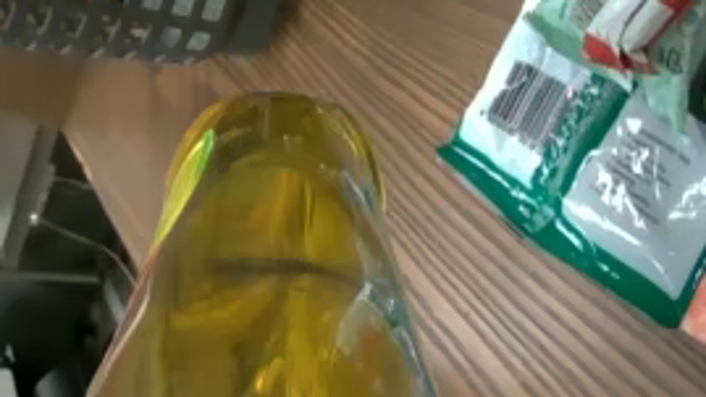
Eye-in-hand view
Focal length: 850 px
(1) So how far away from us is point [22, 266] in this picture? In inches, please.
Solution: I'd estimate 101.4 inches.
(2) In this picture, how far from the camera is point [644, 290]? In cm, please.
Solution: It's 33.0 centimeters away.
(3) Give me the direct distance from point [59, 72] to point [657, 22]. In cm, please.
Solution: The distance is about 75.4 centimeters.
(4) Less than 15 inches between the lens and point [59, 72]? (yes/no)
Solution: No.
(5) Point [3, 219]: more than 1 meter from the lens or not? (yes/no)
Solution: Yes.
